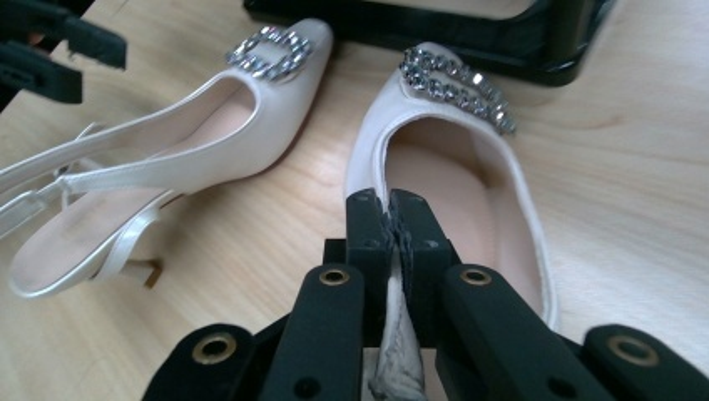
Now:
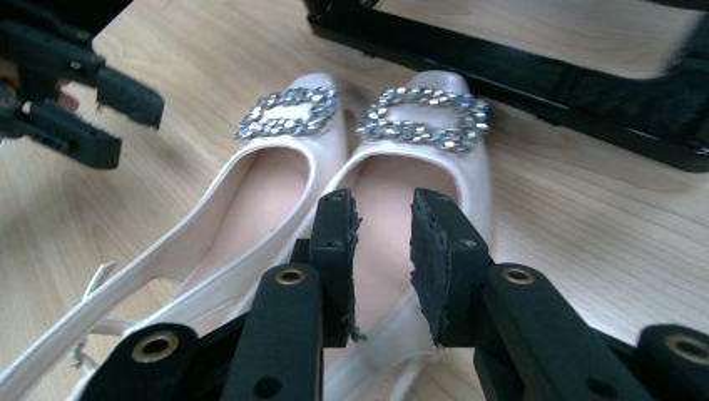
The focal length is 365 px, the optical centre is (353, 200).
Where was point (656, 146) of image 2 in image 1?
[523, 70]
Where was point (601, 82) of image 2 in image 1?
[480, 25]
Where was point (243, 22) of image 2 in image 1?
[188, 18]
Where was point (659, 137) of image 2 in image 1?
[523, 62]
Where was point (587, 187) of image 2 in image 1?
hidden
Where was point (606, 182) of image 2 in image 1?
hidden
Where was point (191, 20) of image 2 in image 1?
[141, 23]
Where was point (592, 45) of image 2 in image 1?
out of view
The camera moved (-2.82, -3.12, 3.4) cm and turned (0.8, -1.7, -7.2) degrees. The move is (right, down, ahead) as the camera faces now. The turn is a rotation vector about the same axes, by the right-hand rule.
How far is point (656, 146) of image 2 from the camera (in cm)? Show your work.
In image 1: (523, 70)
Lens distortion: small
Without the rotation = (523, 70) rotated by (-0.8, 1.7, 7.2) degrees = (550, 97)
Shift in x = 550 - 656 = -106 px
Pixels from centre = 550 - 353 = 197 px
Depth = (focal length · move right - pixels from centre · move ahead) / shift = (365 · (-2.82) - 197 · 3.4) / (-106) = (-1029.3 - 669.8) / (-106) = -1699.1 / (-106) = 16.0 cm
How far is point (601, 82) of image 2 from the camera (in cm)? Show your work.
In image 1: (480, 25)
Lens distortion: small
Without the rotation = (480, 25) rotated by (-0.8, 1.7, 7.2) degrees = (512, 47)
Shift in x = 512 - 601 = -89 px
Pixels from centre = 512 - 353 = 159 px
Depth = (focal length · move right - pixels from centre · move ahead) / shift = (365 · (-2.82) - 159 · 3.4) / (-89) = (-1029.3 - 540.6) / (-89) = -1569.9 / (-89) = 17.6 cm
